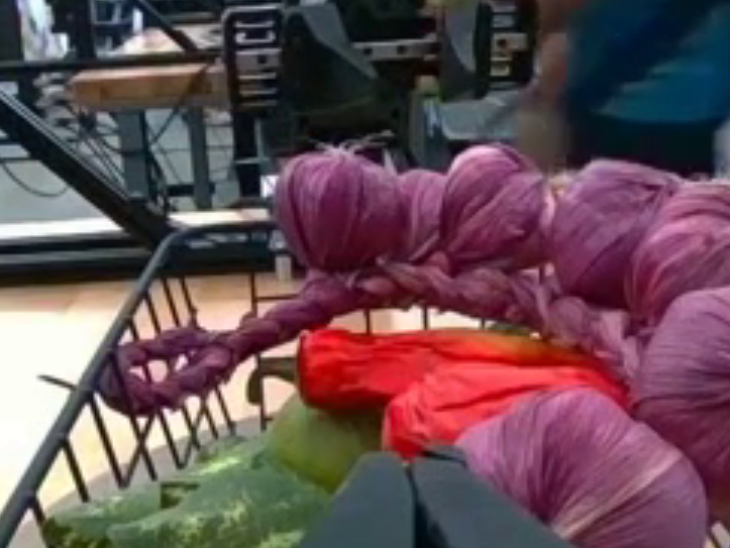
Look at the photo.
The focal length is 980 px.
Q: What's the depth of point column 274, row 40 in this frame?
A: Looking through the camera, point column 274, row 40 is about 554 millimeters away.
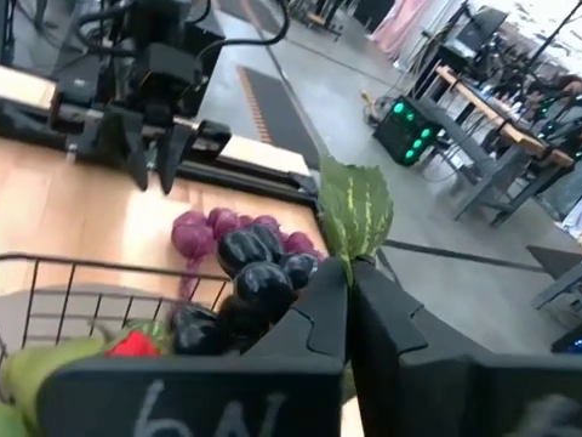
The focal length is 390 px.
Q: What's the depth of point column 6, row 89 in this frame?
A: Looking through the camera, point column 6, row 89 is about 594 millimeters away.
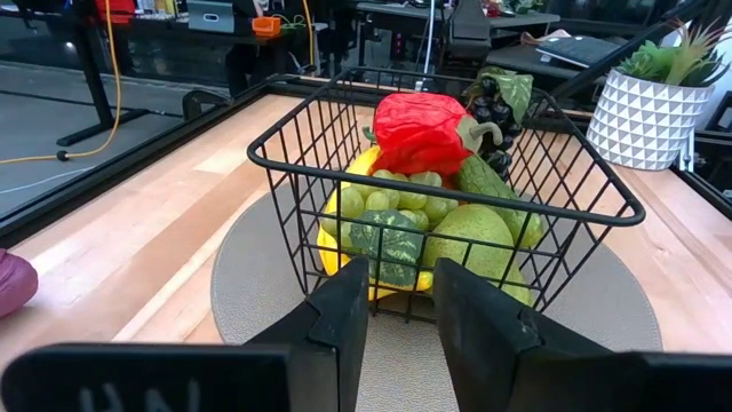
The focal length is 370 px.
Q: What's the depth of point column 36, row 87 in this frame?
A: Looking through the camera, point column 36, row 87 is about 3247 millimeters away.
